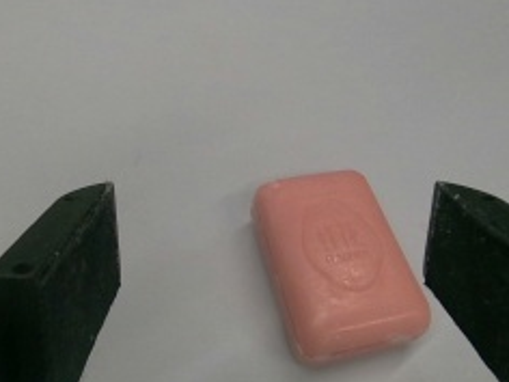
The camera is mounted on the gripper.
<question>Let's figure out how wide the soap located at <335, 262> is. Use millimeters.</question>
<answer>Around 53 millimeters across.</answer>
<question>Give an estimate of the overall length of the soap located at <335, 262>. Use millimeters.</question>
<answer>It's 75 millimeters long.</answer>
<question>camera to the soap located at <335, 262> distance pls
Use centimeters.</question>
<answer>The camera is 18.2 centimeters from the soap located at <335, 262>.</answer>
